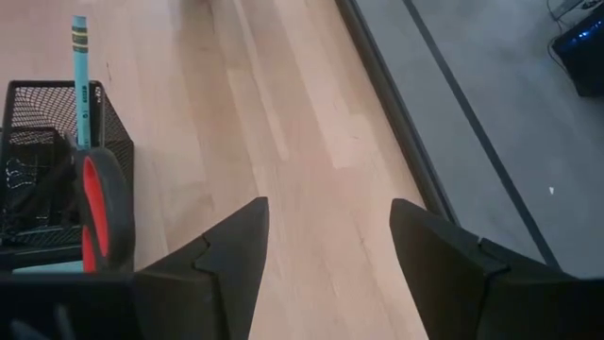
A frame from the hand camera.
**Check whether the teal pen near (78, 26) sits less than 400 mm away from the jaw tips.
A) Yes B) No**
A)

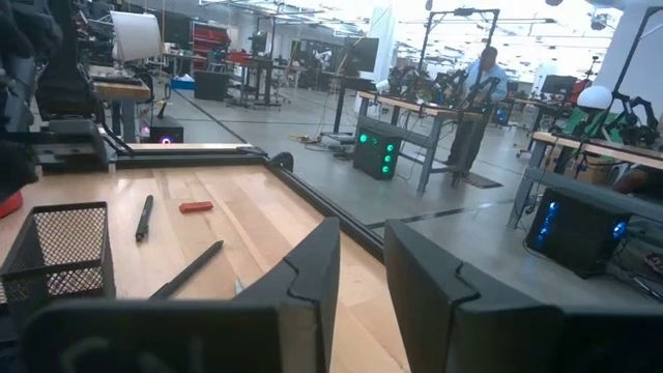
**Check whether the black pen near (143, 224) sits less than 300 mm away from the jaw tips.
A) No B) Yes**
A)

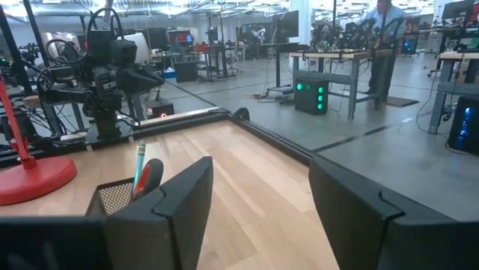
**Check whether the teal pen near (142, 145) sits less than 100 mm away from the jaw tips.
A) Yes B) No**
B)

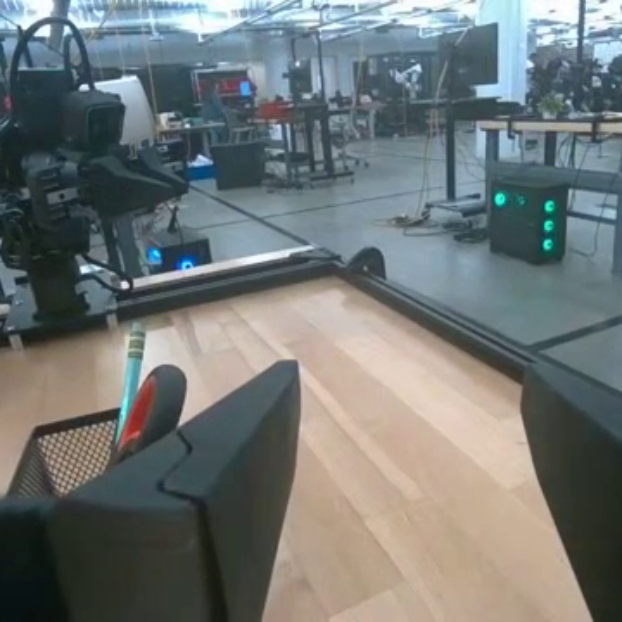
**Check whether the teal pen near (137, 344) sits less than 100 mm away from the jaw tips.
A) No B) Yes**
A)

